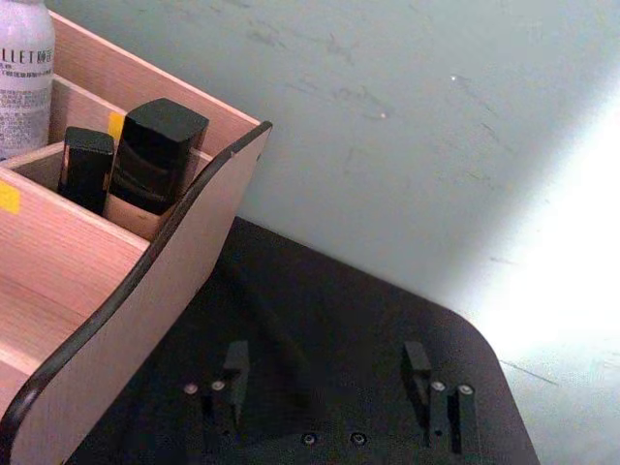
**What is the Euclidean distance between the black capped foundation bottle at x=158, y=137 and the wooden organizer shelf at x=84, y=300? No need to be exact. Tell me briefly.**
Around 9 cm, point to point.

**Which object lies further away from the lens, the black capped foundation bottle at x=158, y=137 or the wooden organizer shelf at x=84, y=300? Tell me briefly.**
The wooden organizer shelf sits farther back.

